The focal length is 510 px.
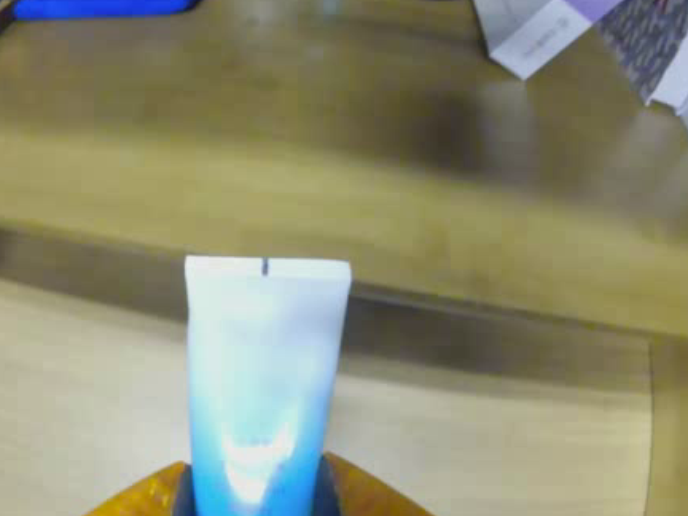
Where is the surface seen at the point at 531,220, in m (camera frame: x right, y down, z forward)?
(0.085, -0.019, 0.219)

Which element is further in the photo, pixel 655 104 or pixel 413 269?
pixel 655 104

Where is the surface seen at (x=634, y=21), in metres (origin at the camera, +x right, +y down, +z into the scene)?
(0.227, -0.198, 0.294)

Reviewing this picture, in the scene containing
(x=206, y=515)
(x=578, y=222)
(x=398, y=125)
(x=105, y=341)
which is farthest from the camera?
(x=105, y=341)

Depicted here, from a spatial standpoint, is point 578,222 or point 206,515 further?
point 578,222

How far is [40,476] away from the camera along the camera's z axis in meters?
0.23

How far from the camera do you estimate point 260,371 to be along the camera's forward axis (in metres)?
0.12

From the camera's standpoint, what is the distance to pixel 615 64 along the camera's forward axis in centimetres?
32.4

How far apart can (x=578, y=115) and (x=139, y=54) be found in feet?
0.87

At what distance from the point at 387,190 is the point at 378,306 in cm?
12.2

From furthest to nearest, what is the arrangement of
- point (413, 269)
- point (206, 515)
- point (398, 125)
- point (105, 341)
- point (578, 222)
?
1. point (105, 341)
2. point (398, 125)
3. point (578, 222)
4. point (413, 269)
5. point (206, 515)

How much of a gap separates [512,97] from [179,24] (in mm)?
216

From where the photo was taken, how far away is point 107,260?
12.42 inches

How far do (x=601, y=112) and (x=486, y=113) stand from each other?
0.09 metres

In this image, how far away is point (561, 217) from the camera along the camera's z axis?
0.732ft

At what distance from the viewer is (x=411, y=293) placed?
0.19 m

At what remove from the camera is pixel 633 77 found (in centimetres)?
30.7

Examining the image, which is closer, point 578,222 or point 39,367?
point 578,222

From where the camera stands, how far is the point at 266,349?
0.402 feet

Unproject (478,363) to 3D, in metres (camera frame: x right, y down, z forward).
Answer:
(0.085, 0.074, 0.305)

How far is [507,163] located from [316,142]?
9.4cm

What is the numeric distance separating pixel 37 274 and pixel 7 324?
0.04 m

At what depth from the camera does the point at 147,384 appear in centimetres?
27.3
